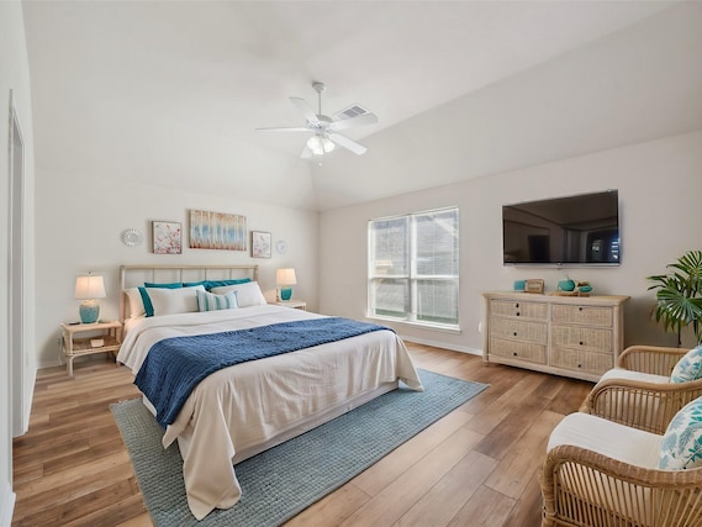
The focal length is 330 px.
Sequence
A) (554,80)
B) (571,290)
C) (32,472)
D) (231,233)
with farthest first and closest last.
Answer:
1. (231,233)
2. (571,290)
3. (554,80)
4. (32,472)

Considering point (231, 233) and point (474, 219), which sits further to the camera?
point (231, 233)

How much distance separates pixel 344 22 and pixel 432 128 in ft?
6.06

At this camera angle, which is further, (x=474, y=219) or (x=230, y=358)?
(x=474, y=219)

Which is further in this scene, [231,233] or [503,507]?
[231,233]

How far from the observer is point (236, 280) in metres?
4.98

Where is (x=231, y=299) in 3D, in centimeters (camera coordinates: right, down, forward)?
(-159, 48, 445)

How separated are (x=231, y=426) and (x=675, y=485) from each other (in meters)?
2.01

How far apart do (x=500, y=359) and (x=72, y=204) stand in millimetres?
5485

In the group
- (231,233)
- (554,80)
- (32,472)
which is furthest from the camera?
(231,233)

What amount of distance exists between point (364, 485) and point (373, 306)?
3.97 m

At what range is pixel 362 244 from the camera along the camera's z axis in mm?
5821

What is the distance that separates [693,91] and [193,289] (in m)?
5.47

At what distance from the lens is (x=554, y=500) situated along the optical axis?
4.18 ft

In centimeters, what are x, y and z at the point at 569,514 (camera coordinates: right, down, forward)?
(85, 97, 124)

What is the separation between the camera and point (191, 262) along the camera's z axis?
16.4 ft

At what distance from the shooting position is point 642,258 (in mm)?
3140

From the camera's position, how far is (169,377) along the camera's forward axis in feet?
7.42

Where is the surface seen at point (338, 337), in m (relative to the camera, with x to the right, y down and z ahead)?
(-0.10, 0.63, 2.81)

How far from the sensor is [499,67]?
2871 millimetres

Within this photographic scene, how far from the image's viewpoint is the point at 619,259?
3233 mm

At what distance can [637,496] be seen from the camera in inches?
43.2

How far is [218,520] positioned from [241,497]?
16 centimetres
